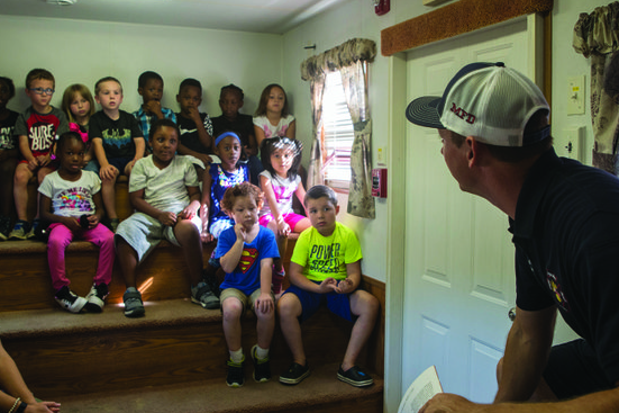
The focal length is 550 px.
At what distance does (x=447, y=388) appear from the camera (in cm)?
261

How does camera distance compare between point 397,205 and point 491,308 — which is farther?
point 397,205

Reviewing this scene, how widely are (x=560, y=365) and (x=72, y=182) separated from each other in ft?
10.4

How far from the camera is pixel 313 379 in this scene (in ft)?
9.93

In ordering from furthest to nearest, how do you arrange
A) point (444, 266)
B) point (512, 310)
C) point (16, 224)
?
point (16, 224) → point (444, 266) → point (512, 310)

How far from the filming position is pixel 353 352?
304 cm

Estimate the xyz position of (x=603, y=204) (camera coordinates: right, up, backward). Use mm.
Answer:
(458, 4, -843)

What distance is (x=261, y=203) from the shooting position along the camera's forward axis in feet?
10.8

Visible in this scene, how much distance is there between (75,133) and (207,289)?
4.71 ft

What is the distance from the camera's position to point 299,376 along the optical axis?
297 cm

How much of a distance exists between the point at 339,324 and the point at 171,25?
2.79 meters

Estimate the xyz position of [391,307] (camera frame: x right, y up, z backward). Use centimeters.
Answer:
(45, -54, -299)

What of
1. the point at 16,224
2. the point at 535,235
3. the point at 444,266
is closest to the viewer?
the point at 535,235

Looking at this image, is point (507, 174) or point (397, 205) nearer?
point (507, 174)

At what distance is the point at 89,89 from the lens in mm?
4360

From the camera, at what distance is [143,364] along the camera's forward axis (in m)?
2.97

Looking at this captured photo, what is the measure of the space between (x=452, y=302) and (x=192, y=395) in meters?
1.37

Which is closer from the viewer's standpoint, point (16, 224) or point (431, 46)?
point (431, 46)

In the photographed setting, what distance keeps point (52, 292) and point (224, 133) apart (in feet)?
5.36

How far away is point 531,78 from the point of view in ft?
6.49

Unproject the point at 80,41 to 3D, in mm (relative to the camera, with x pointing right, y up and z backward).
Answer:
(-1799, 1301, -4315)

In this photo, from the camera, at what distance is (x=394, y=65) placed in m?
2.90

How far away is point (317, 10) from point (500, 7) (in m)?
1.91
